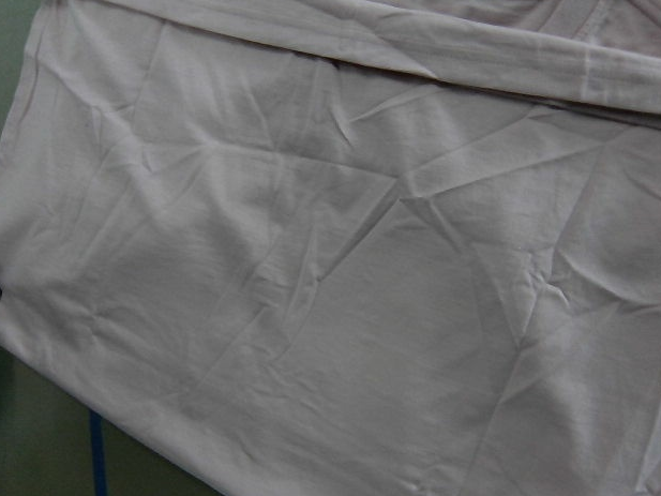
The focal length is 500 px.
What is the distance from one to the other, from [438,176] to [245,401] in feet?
0.584

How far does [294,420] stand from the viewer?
297 mm

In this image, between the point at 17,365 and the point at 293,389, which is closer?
the point at 293,389

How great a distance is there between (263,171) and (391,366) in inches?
5.47

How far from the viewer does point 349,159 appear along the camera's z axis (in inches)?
11.37

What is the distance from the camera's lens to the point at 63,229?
1.124 feet

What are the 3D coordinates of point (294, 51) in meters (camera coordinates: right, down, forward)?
(-0.022, -0.118, 0.299)

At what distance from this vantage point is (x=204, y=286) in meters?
0.314

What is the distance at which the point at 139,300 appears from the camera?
1.072 ft

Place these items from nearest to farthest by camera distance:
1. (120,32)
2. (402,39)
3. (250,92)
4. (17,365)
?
(402,39) < (250,92) < (120,32) < (17,365)

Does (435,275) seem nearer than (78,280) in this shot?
Yes

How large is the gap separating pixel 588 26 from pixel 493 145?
7.5 cm

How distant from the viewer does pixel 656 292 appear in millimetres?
243

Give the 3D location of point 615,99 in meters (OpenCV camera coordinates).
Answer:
(0.144, -0.075, 0.249)

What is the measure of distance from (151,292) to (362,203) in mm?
151

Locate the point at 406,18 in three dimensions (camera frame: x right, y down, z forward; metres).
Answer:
(0.043, -0.130, 0.280)

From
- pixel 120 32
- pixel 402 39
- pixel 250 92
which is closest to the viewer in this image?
pixel 402 39

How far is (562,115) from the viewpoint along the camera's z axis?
25.7 centimetres

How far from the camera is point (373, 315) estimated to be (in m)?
0.284

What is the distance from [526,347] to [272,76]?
8.41 inches

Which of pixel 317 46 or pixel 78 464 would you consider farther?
pixel 78 464

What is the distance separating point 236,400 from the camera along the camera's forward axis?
12.12 inches

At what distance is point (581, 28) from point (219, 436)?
12.23 inches
